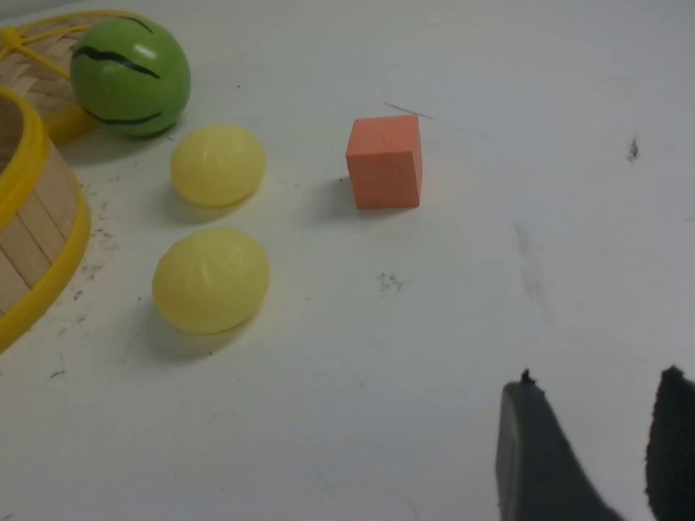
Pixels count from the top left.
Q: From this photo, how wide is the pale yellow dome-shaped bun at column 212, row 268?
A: 5.4 cm
